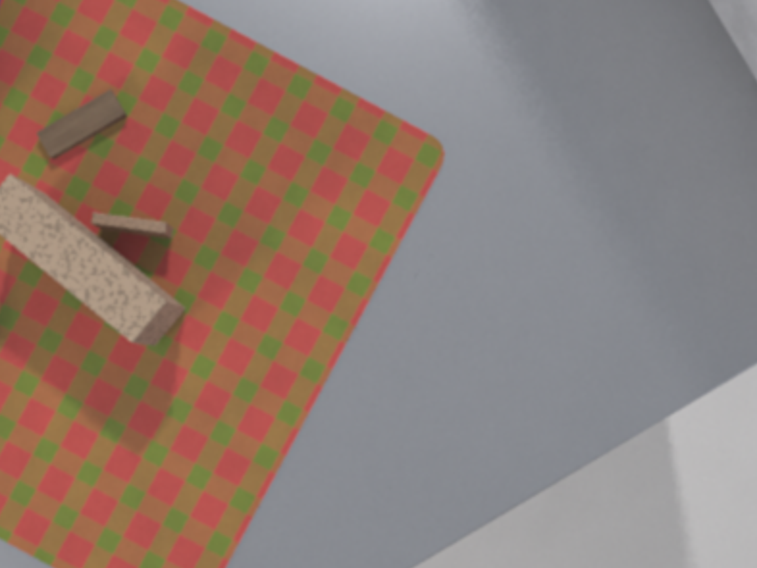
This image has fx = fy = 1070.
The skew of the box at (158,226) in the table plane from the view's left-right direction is 8°.
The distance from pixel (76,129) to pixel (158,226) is 3.9 inches.
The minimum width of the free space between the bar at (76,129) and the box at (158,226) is 2.2 inches.
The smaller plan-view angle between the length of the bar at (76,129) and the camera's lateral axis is 31°.
